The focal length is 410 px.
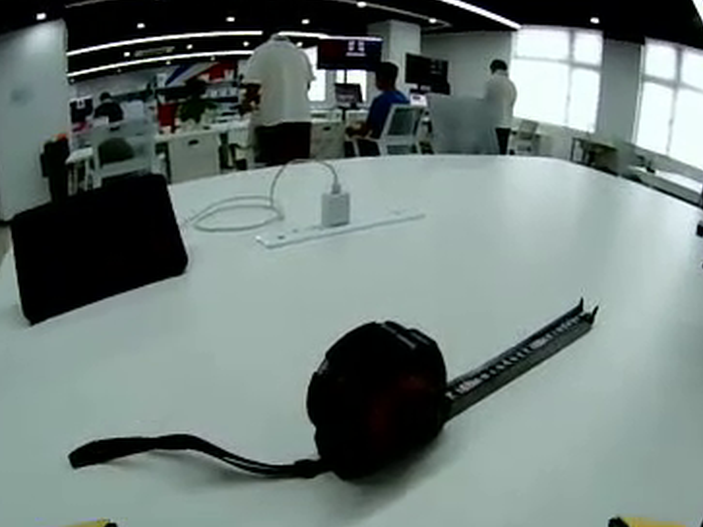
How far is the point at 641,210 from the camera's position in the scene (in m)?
1.024

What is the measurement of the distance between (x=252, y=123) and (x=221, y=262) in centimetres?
311.8

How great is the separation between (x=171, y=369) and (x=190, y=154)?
3.322m

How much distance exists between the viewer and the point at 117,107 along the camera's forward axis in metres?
4.705

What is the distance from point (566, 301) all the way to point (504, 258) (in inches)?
5.23

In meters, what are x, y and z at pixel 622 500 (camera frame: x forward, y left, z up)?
(0.192, -0.177, -0.149)

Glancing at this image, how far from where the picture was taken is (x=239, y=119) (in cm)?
393.1

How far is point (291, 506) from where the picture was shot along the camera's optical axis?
8.19 inches

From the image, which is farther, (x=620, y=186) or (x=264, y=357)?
(x=620, y=186)

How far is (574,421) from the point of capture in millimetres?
265

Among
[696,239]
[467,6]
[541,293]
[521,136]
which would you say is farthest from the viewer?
[521,136]

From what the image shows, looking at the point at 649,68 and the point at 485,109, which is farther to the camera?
the point at 649,68

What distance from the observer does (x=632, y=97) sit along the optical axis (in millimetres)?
4342

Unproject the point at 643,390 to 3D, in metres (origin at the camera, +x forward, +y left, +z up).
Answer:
(0.291, -0.264, -0.106)

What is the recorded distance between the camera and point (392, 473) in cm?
23.1

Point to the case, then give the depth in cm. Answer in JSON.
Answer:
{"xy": [378, 398], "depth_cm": 20.3}

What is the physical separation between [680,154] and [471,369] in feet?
18.654

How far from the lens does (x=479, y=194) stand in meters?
0.931
